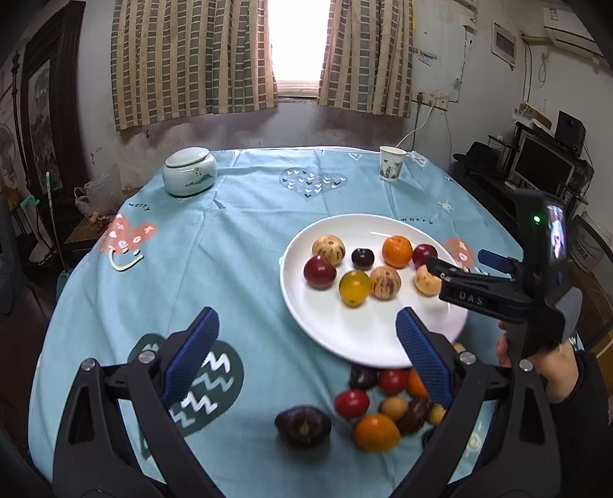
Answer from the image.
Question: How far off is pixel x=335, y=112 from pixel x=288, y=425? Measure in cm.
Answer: 122.7 centimeters.

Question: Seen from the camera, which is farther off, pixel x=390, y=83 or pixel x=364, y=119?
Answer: Pixel x=364, y=119.

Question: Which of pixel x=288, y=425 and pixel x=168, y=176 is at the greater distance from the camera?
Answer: Pixel x=168, y=176.

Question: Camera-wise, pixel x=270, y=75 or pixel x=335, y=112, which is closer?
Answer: Pixel x=270, y=75.

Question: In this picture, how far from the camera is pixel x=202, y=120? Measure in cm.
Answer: 100.3 centimeters.

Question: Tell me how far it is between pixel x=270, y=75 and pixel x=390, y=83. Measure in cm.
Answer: 55.1 centimeters.

